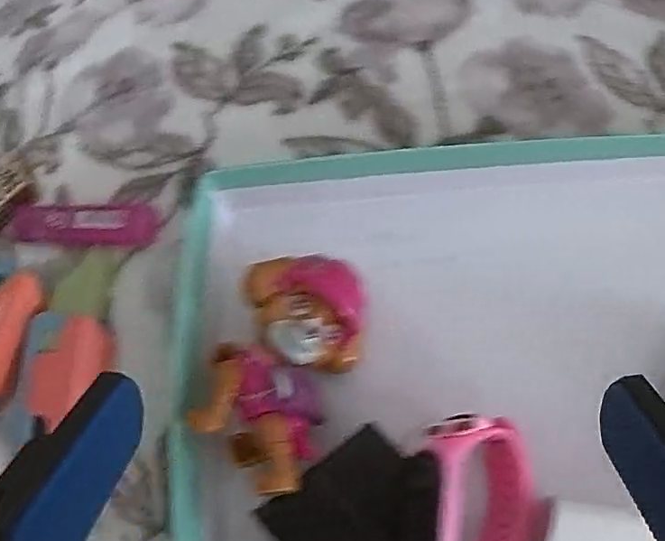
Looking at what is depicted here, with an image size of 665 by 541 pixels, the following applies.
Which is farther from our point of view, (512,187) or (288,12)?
(288,12)

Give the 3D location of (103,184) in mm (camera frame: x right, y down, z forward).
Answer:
(-114, -40, 255)

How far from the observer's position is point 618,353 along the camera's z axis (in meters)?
0.196

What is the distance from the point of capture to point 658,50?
243 mm

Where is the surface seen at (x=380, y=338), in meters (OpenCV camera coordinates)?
(0.018, 0.026, 0.211)

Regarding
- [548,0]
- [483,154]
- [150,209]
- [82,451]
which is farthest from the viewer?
[548,0]

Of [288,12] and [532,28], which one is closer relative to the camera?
[532,28]

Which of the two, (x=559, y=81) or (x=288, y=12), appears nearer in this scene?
(x=559, y=81)

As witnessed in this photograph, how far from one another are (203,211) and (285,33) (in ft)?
0.398

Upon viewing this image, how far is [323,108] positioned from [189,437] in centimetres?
15.8

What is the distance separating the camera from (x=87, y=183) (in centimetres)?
25.7

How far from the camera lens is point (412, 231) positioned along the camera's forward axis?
0.732ft

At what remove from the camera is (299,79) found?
10.25 inches

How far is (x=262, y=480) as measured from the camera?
6.82 inches

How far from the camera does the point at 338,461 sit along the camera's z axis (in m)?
0.172

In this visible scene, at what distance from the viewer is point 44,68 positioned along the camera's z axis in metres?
0.290

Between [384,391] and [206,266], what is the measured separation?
0.084 metres

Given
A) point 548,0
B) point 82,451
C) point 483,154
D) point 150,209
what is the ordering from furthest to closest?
1. point 548,0
2. point 150,209
3. point 483,154
4. point 82,451

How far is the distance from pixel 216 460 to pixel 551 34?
25.6 centimetres

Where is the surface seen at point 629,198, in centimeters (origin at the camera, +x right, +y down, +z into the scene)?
(12.9, -2.9, 21.5)

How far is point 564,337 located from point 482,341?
1.29 inches

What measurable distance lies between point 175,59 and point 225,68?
0.033m

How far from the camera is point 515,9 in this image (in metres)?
0.261
